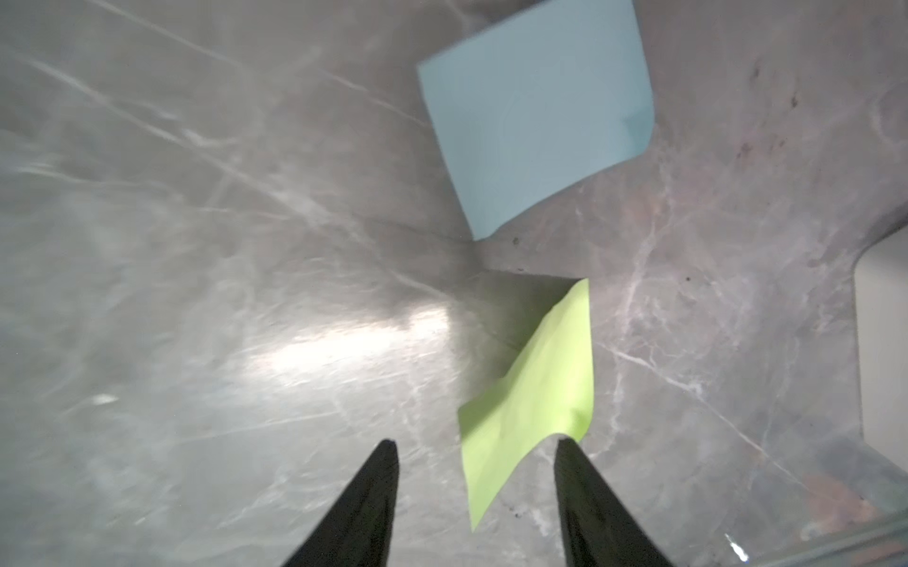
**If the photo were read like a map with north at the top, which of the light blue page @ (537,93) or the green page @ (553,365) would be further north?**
the light blue page

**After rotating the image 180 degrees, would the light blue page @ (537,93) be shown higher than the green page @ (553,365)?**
no

